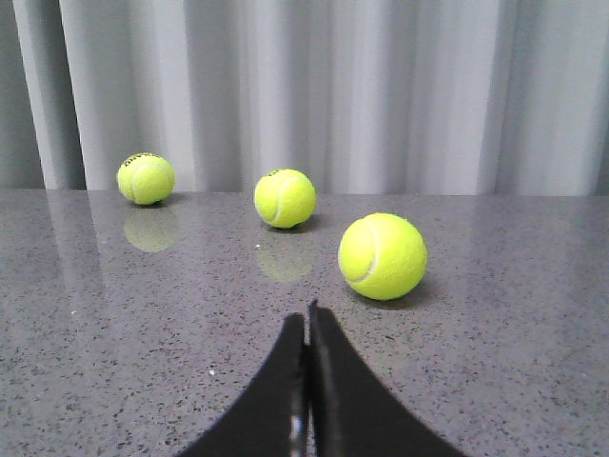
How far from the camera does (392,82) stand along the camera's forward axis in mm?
621

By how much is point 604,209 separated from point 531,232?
150 millimetres

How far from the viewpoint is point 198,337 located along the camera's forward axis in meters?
0.318

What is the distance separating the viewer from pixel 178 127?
0.650 meters

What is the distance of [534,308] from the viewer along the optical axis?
1.154 ft

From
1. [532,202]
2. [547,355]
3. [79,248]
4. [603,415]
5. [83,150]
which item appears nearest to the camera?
[603,415]

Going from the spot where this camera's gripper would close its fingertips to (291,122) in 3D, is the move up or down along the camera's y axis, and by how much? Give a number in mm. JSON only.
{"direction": "up", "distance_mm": 163}

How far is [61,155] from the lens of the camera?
0.682 metres

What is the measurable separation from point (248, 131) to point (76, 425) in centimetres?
48.8

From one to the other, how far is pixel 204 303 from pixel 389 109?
0.394 meters

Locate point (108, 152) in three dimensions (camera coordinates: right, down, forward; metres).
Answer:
(-0.277, -0.093, 0.675)

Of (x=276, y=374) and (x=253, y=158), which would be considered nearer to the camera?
(x=276, y=374)

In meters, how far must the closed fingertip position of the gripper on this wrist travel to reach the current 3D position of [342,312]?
0.235

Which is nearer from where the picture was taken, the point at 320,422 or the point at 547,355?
the point at 320,422

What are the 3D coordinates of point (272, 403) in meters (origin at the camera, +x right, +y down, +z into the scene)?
(-0.005, 0.030, 0.075)

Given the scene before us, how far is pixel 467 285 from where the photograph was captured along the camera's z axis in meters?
0.389

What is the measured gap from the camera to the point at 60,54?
648 millimetres

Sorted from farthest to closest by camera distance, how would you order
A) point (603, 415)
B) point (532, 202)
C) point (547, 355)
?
point (532, 202) → point (547, 355) → point (603, 415)

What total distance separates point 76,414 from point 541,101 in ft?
2.078

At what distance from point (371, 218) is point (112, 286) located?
219 mm

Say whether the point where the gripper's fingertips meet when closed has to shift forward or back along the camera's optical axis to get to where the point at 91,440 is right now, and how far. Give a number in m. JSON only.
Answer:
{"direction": "forward", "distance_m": 0.117}

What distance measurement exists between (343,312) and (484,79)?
0.411 m

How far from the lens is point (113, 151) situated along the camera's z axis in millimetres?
679

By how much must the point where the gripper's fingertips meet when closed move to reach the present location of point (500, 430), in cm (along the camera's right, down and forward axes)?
(9.7, 7.5, 12.2)

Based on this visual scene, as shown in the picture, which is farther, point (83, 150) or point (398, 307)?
point (83, 150)

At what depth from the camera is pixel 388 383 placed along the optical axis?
0.894ft

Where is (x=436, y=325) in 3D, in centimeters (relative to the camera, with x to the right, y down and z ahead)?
(9.5, 7.6, 33.1)
